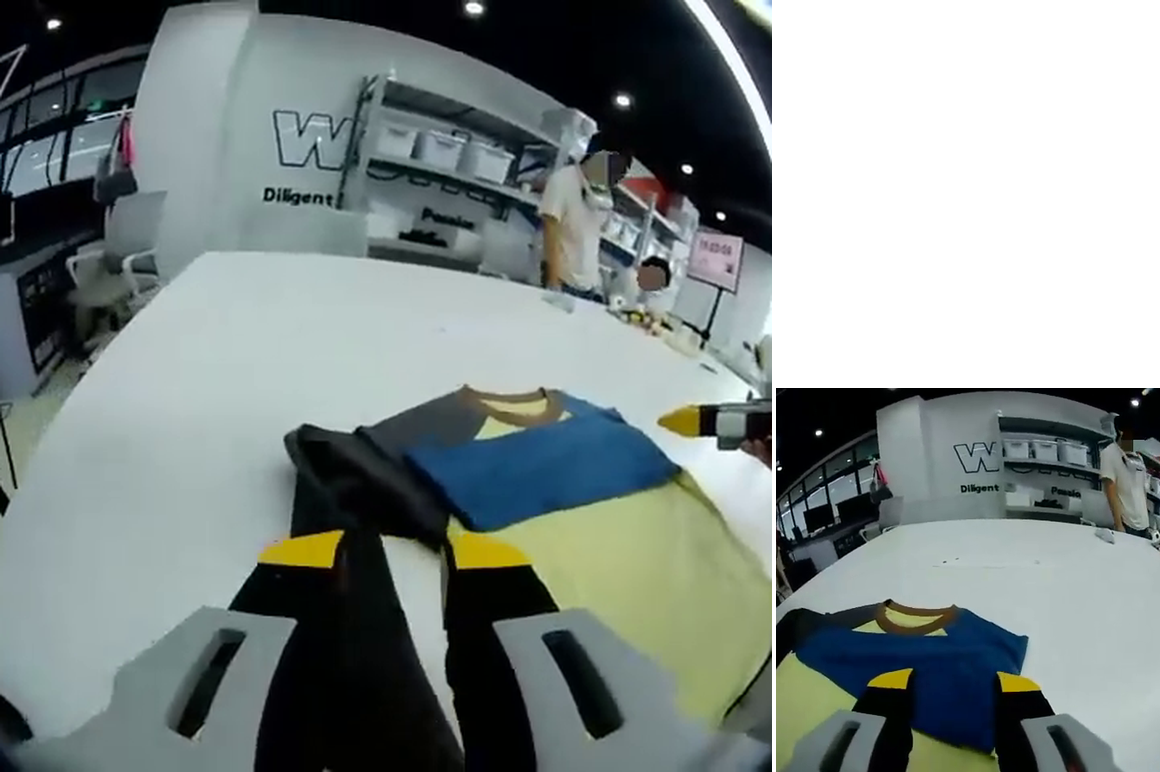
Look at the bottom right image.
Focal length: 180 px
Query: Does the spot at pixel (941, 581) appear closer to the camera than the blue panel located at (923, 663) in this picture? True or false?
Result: false
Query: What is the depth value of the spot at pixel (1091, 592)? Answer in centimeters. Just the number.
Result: 29.3
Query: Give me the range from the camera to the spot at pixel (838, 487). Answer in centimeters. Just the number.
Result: 274.0
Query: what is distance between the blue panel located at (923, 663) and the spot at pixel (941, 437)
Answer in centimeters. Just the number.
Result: 276.7
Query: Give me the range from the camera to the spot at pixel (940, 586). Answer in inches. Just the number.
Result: 13.7
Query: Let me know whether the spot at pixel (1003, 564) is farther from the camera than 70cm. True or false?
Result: false
